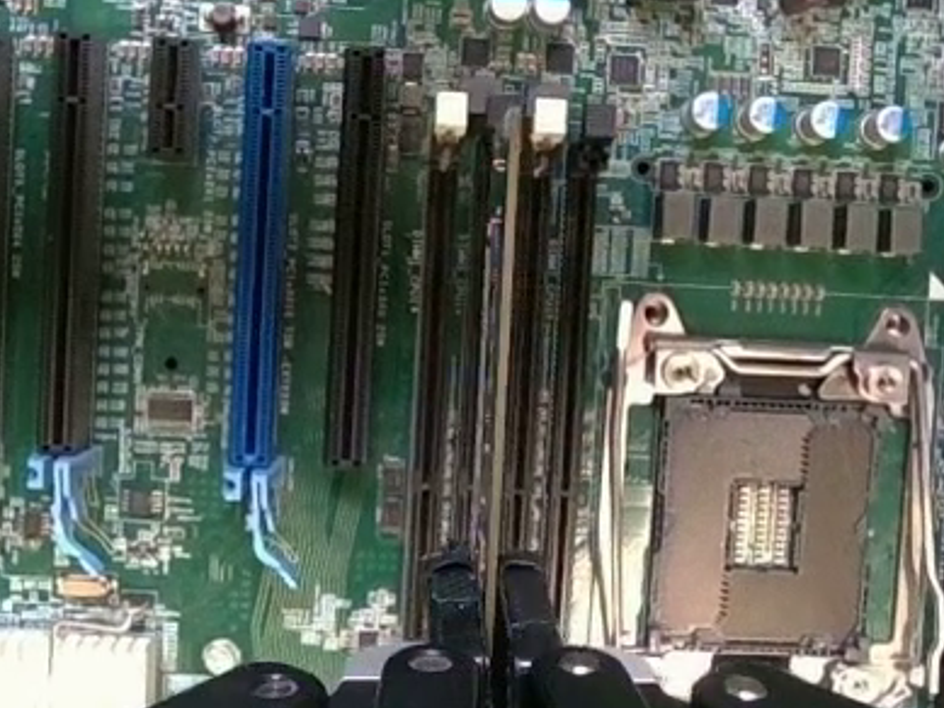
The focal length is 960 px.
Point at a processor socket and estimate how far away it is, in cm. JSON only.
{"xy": [763, 517], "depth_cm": 21.5}
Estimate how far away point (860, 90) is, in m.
0.214
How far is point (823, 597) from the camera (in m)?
0.216
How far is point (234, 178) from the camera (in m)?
0.210
